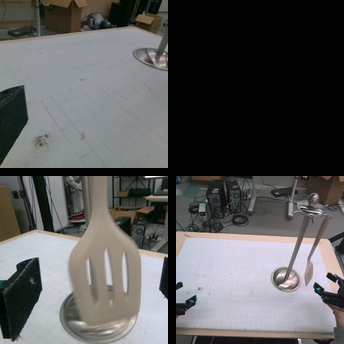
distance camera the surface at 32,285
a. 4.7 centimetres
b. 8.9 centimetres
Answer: b.
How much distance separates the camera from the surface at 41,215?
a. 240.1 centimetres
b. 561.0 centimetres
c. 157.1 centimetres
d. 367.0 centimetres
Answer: c.
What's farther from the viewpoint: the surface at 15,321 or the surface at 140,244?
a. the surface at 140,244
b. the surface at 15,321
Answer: a.
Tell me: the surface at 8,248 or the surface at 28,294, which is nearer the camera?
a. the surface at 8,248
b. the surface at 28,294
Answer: b.
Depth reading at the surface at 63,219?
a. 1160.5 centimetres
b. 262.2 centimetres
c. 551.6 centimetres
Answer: b.
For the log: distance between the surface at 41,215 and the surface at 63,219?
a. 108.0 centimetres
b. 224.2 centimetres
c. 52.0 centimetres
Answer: a.
